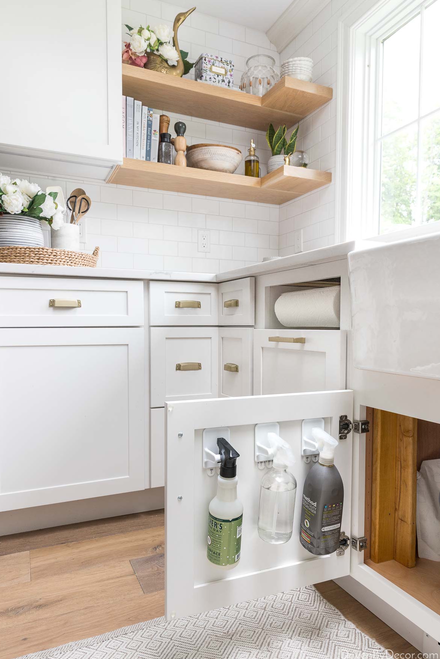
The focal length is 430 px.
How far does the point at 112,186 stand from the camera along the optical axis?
208cm

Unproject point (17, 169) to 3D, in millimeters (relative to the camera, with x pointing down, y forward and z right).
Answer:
(-707, 1885, -895)

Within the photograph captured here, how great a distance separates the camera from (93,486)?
1553 millimetres

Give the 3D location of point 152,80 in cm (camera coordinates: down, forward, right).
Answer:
(-109, 186, -29)

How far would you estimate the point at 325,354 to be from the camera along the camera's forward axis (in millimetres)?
1145

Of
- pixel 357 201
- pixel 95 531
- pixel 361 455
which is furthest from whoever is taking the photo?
pixel 357 201

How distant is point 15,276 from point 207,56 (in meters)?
1.42

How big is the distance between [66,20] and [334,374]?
169 centimetres

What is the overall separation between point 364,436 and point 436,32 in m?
1.55

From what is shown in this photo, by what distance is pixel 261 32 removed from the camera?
2336 mm

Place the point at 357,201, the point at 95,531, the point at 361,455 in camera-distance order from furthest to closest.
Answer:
the point at 357,201
the point at 95,531
the point at 361,455

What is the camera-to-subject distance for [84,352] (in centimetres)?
154

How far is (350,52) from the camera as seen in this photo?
1870mm

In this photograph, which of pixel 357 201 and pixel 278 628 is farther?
pixel 357 201

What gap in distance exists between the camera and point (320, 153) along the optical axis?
2.09 metres

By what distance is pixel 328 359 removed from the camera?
1119 millimetres

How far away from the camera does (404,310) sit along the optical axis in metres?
0.74

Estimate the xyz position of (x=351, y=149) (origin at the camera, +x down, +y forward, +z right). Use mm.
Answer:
(-804, 1905, 585)

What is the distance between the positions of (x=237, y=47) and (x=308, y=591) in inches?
98.4

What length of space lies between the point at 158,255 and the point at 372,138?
1130 mm

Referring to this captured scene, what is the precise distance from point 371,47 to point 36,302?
179 cm

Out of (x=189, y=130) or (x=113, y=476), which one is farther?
(x=189, y=130)

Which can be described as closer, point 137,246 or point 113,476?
point 113,476
